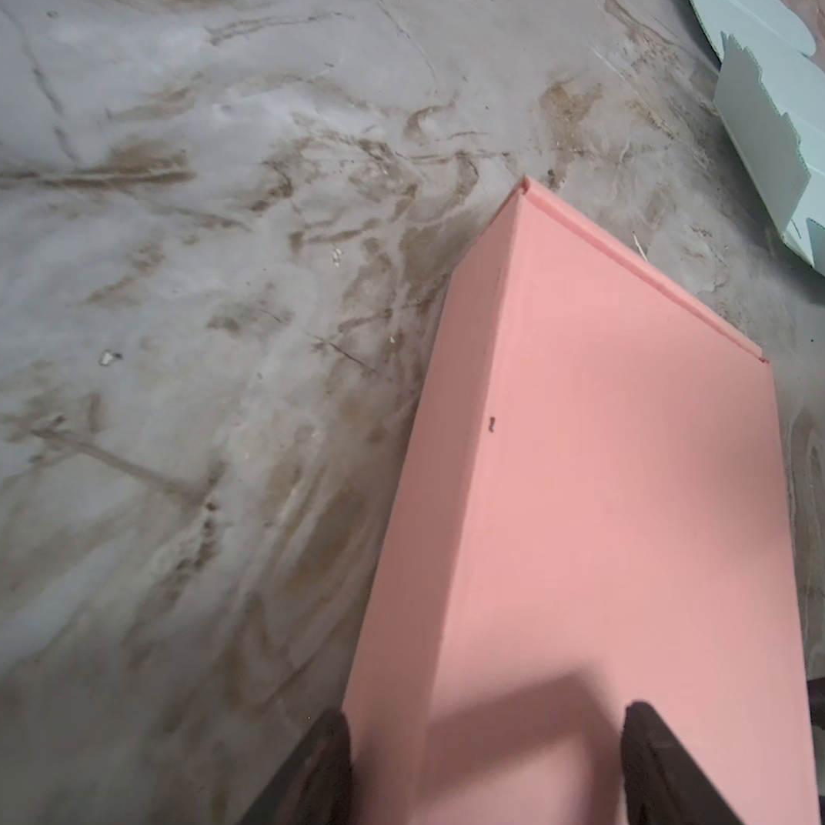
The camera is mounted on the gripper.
Query: How far am I from the pink paper box at (585, 580), measured at the fingertips, in centimetres?
Result: 3.4
